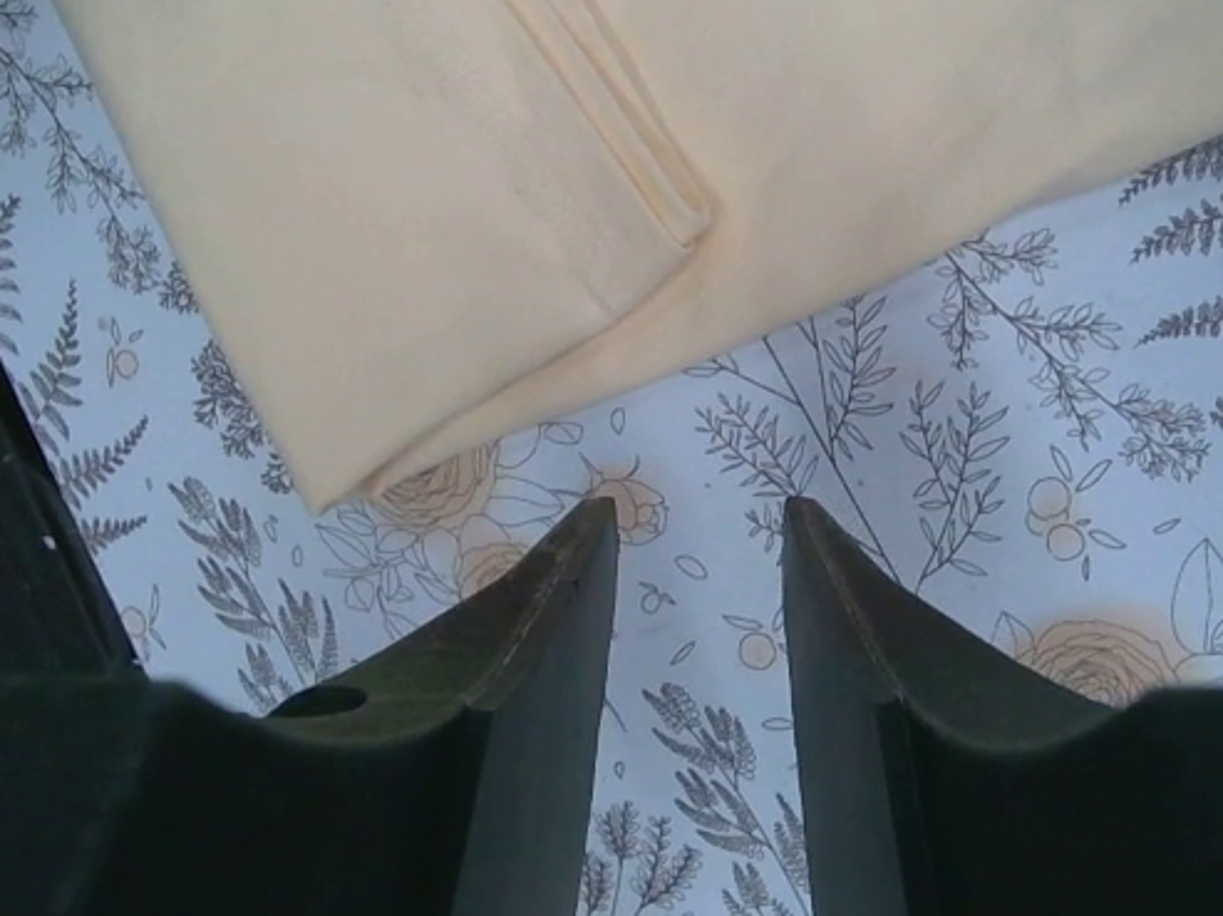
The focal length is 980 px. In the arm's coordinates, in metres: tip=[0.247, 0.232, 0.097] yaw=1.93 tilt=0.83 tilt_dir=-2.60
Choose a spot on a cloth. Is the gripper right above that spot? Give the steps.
Cloth: pixel (514, 98)
Where the gripper would land: (771, 456)
Error right in the image ≈ -0.057 m
Error up in the image ≈ 0.082 m
Image right, in the arm's axes = (cos(yaw), sin(yaw)) = (cos(1.93), sin(1.93)) = (-0.352, 0.936)
Image up, in the arm's axes = (-sin(yaw), cos(yaw)) = (-0.936, -0.352)
Move = error right * image right + error up * image up = -0.057 * (-0.352, 0.936) + 0.082 * (-0.936, -0.352) = (-0.057, -0.082) m
Goal = tip + move = (0.247, 0.232) + (-0.057, -0.082) = (0.190, 0.150) m
Distance to move = sqrt((-0.057)^2 + (-0.082)^2) = 0.100 m
Lined up (within 0.02 m)? 0.100 >= 0.02, so no
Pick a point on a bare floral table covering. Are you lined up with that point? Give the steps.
Bare floral table covering: pixel (1164, 433)
Where the gripper would land: (771, 456)
Error right in the image ≈ 0.087 m
Error up in the image ≈ 0.007 m
Image right, in the arm's axes = (cos(yaw), sin(yaw)) = (cos(1.93), sin(1.93)) = (-0.352, 0.936)
Image up, in the arm's axes = (-sin(yaw), cos(yaw)) = (-0.936, -0.352)
Move = error right * image right + error up * image up = 0.087 * (-0.352, 0.936) + 0.007 * (-0.936, -0.352) = (-0.037, 0.079) m
Goal = tip + move = (0.247, 0.232) + (-0.037, 0.079) = (0.210, 0.311) m
Distance to move = sqrt((-0.037)^2 + 0.079^2) = 0.087 m
Lined up (within 0.02 m)? 0.087 >= 0.02, so no
